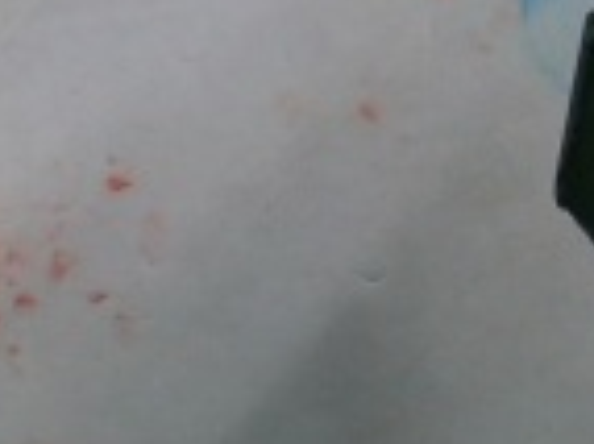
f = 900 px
(1) Which is closest to the camera between the surface at <301, 22> and the surface at <126, 375>?
Solution: surface at <126, 375>
(2) How far is it from the surface at <301, 22> over to the surface at <68, 375> (inches)?
Solution: 3.0
(3) How much larger is the depth of the surface at <93, 10> than that of the surface at <537, 242> (inches)?
Solution: 1.2
(4) Is the surface at <68, 375> in excess of 3 inches from the lens?
Solution: Yes
(5) Does the gap between the lens and the surface at <143, 350> exceed 2 inches?
Solution: Yes
(6) Compute the depth of the surface at <168, 280> in camera coordinates. Report lengths in inches.
Solution: 5.9
